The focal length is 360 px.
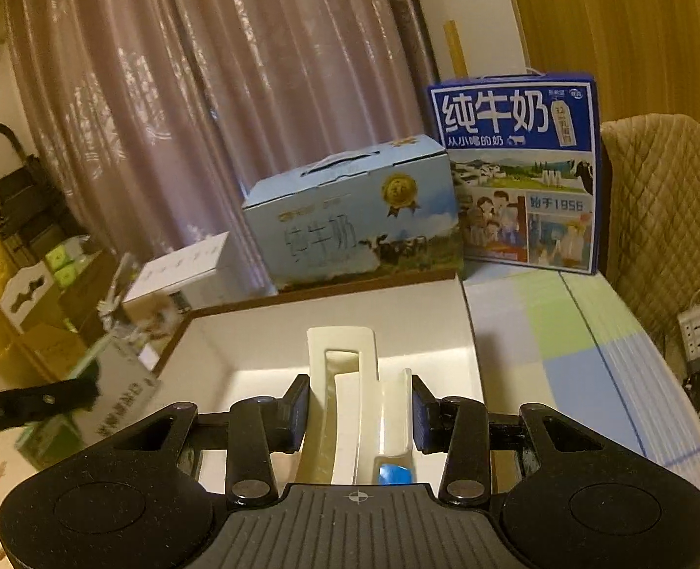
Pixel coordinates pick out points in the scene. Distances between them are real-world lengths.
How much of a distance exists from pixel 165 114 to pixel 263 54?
1.560 feet

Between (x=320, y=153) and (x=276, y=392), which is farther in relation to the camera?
(x=320, y=153)

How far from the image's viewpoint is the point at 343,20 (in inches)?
41.32

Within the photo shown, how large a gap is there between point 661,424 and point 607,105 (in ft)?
1.633

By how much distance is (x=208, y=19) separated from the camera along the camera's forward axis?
1.038 meters

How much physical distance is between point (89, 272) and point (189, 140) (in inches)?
26.02

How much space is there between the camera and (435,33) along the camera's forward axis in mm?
939

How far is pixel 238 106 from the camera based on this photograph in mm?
1252

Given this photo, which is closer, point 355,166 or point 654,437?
point 654,437

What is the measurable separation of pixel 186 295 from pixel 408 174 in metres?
0.360

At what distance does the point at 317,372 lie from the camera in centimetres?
13.8

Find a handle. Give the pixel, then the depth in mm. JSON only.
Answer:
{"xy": [345, 158], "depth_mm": 506}

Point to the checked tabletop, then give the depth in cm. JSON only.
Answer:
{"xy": [598, 363], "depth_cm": 33.9}

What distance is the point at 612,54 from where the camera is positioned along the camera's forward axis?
0.395 metres

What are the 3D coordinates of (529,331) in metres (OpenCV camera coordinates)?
(0.224, 0.057, 0.416)

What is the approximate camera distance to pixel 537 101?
364mm

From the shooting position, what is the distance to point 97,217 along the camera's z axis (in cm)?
151.5

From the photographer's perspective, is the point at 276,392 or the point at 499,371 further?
the point at 276,392

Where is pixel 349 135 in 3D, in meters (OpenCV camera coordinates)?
(-0.004, -0.571, 1.321)
